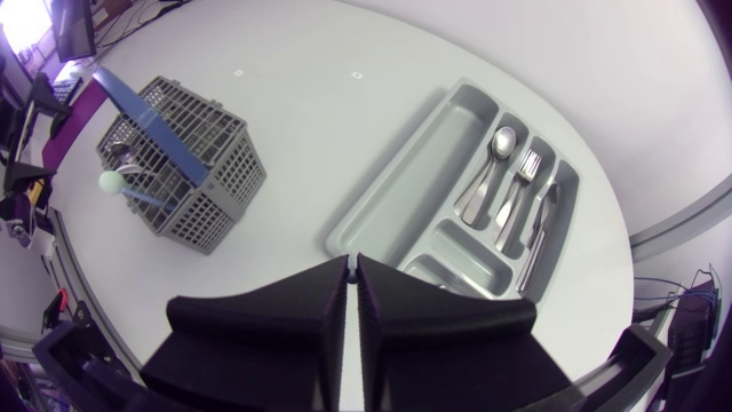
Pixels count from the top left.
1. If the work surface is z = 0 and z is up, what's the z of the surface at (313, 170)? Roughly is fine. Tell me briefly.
Its height is 0 centimetres.
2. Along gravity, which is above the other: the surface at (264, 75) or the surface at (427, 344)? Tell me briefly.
It's the surface at (427, 344).
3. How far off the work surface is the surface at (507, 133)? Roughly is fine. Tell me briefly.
Its height is 3 centimetres.
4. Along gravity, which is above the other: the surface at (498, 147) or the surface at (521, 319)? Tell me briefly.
It's the surface at (521, 319).
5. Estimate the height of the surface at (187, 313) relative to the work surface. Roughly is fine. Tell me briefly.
It's 27 centimetres up.
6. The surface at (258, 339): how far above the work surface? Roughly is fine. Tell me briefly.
It's 27 centimetres up.
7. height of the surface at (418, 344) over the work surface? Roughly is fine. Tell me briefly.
It's 27 centimetres up.
